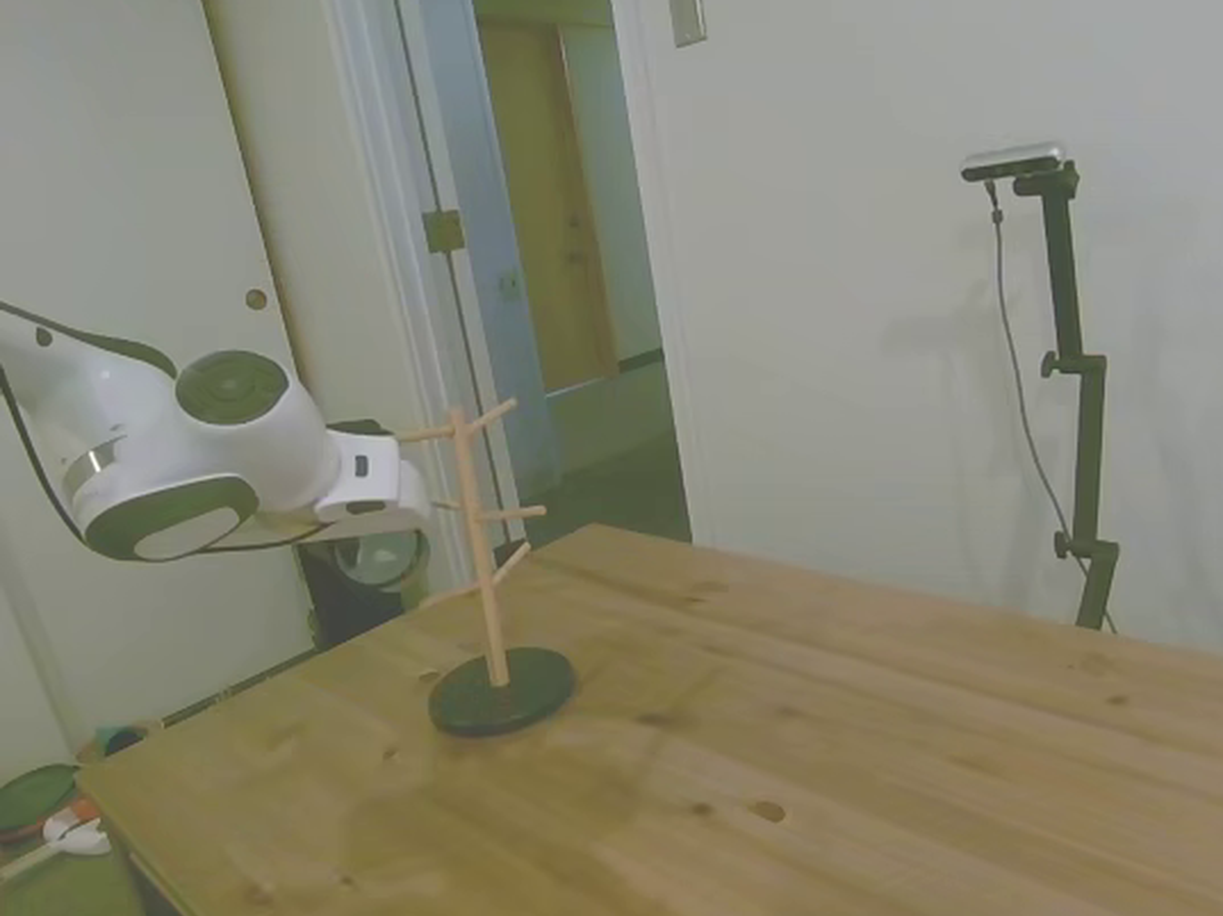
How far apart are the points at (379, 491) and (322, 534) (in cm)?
10.5
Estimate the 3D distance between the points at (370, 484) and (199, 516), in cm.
14.7
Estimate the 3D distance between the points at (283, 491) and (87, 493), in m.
0.13
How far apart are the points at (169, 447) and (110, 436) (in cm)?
5.4
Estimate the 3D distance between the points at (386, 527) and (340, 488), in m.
0.10
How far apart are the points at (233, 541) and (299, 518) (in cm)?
11.5
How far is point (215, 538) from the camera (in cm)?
67.9
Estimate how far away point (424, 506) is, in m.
0.84
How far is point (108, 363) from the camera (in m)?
0.67
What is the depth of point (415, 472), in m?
0.83
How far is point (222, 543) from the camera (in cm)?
80.9
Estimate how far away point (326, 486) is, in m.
0.74
